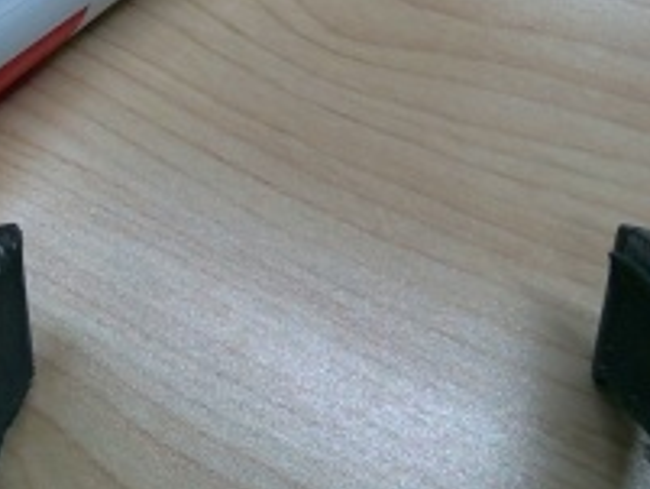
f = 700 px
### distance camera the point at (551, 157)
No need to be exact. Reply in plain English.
From the lens, the point at (551, 157) is about 0.12 m away.

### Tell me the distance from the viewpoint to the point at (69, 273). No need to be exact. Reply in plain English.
Along the camera's viewing axis, the point at (69, 273) is 0.11 m out.

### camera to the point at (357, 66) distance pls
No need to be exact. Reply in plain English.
In camera coordinates, the point at (357, 66) has a depth of 0.13 m.

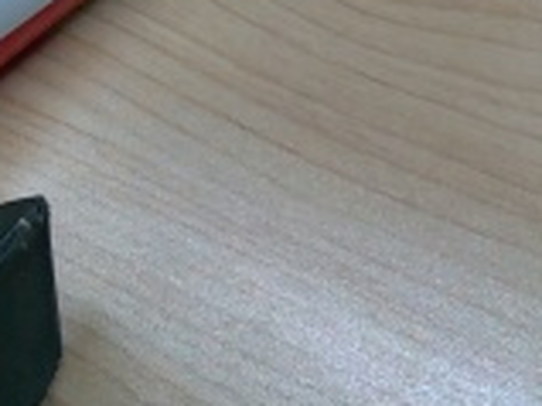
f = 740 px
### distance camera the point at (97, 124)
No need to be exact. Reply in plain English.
From the lens, the point at (97, 124) is about 0.12 m away.

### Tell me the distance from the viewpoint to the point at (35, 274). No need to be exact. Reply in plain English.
Along the camera's viewing axis, the point at (35, 274) is 0.08 m out.

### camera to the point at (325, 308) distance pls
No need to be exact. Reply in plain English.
In camera coordinates, the point at (325, 308) has a depth of 0.10 m.

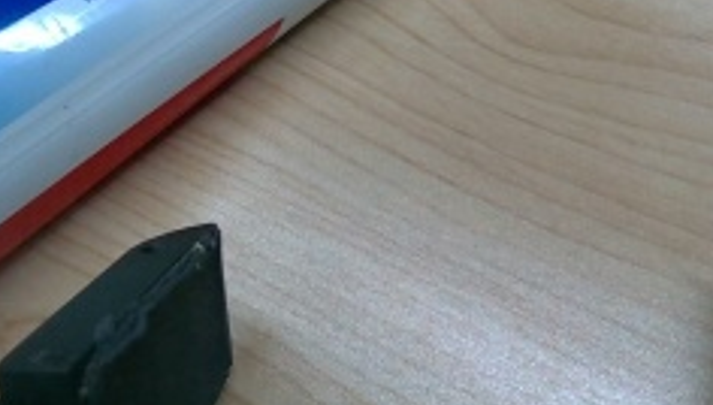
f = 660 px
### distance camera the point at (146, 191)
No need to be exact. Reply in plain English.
From the lens, the point at (146, 191) is about 0.12 m away.

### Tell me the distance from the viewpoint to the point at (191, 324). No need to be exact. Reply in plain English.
Along the camera's viewing axis, the point at (191, 324) is 0.08 m out.

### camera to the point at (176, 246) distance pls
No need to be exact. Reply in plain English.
In camera coordinates, the point at (176, 246) has a depth of 0.09 m.

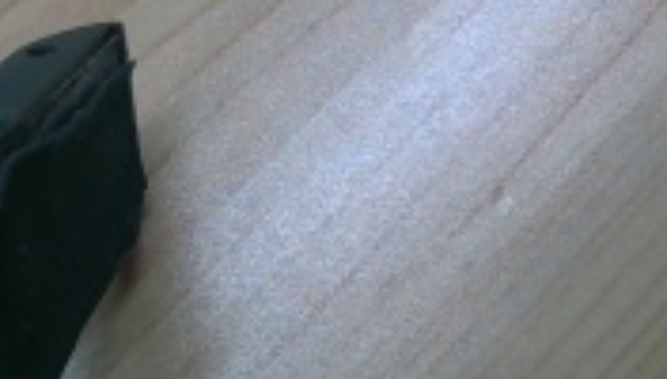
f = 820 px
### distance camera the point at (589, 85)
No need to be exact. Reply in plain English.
From the lens, the point at (589, 85) is about 0.11 m away.

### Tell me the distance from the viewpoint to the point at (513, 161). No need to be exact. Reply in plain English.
Along the camera's viewing axis, the point at (513, 161) is 0.10 m out.

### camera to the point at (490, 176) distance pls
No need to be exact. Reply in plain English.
In camera coordinates, the point at (490, 176) has a depth of 0.10 m.

